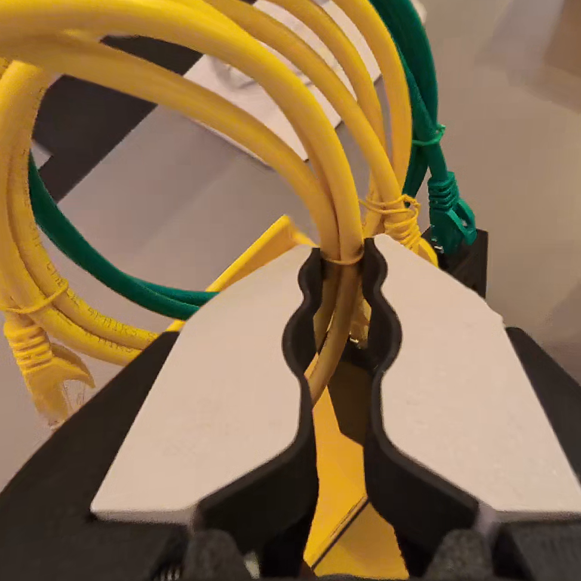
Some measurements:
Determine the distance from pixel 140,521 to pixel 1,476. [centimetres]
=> 40.3 cm
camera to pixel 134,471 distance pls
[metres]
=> 0.071 m
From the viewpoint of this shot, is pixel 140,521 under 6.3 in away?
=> yes
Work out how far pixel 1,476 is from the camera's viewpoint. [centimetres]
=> 39.7 cm
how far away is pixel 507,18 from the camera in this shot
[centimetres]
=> 43.7 cm
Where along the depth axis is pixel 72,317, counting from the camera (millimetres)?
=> 136 mm
